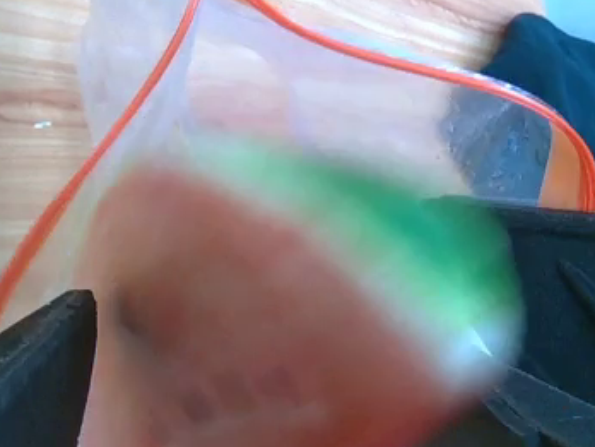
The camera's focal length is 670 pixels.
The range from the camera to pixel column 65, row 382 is 13 centimeters.
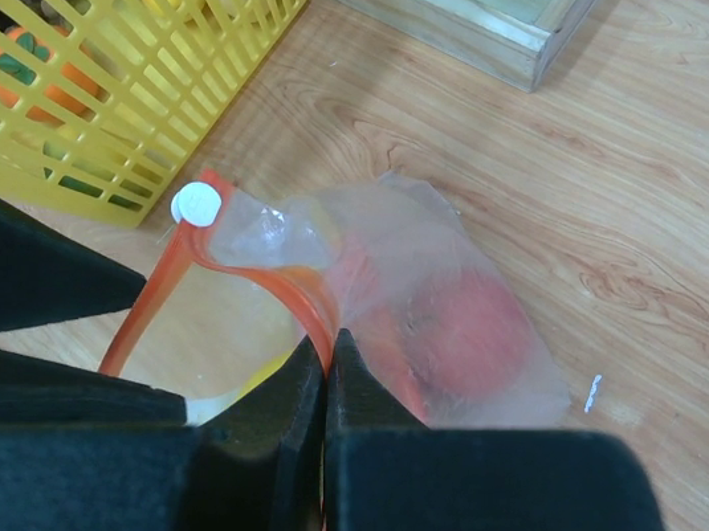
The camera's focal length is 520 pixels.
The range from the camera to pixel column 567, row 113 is 38 centimeters.
